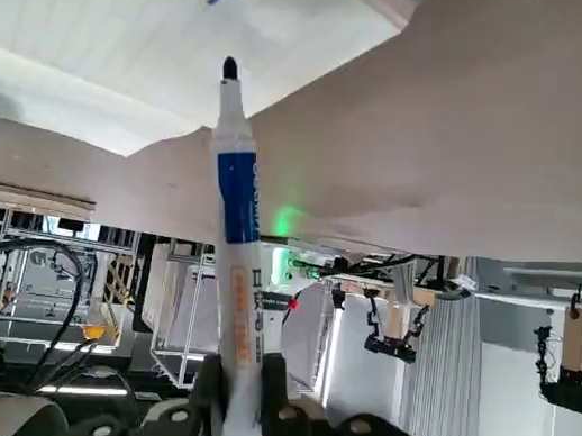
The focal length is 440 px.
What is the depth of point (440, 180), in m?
0.32
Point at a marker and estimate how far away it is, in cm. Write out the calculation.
Pixel: (238, 270)
Endpoints: (216, 266), (260, 265)
Apparent size = √((260 - 216)² + (266 - 265)²) = 44 px
Physical size ≈ 1.4 cm
Depth = focal length · physical size / apparent size = 440 · 1.4 / 44 = 14.0 cm
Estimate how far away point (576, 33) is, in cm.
13.7
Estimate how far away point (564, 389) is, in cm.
197.6
